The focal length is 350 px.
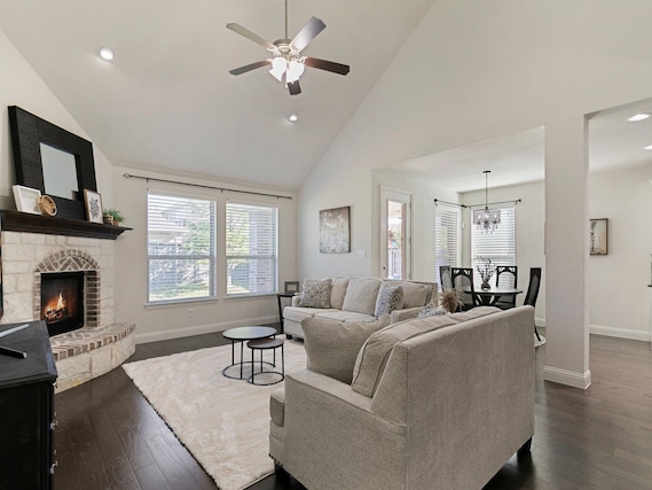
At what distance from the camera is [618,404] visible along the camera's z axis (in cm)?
296

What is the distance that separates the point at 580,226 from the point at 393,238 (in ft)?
10.1

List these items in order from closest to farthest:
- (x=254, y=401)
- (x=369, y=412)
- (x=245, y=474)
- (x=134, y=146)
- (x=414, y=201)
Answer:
(x=369, y=412) < (x=245, y=474) < (x=254, y=401) < (x=134, y=146) < (x=414, y=201)

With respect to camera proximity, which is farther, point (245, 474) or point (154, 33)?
point (154, 33)

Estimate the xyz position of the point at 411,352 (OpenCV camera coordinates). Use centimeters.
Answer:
(34, 43, 137)

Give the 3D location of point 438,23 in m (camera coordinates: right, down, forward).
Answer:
(1.48, -2.90, 4.54)

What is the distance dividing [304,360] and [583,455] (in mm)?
2787

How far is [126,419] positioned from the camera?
2852 millimetres

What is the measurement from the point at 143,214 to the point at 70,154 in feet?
4.09

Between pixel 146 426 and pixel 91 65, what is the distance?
3719 millimetres

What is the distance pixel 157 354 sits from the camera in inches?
182

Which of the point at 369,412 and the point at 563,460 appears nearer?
the point at 369,412

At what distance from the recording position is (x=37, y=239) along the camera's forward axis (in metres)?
3.73

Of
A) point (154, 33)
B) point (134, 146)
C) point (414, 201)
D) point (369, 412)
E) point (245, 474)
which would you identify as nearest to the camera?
point (369, 412)

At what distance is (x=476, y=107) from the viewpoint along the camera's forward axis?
420 centimetres

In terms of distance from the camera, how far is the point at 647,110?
3.25 meters

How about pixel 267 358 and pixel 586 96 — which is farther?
pixel 267 358

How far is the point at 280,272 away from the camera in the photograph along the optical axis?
270 inches

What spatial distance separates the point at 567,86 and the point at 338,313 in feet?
11.9

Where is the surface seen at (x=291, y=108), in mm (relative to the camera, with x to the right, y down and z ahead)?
(-513, -2061, 5304)

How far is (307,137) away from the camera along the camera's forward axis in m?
5.94

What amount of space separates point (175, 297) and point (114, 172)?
204 centimetres

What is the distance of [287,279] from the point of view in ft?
22.9
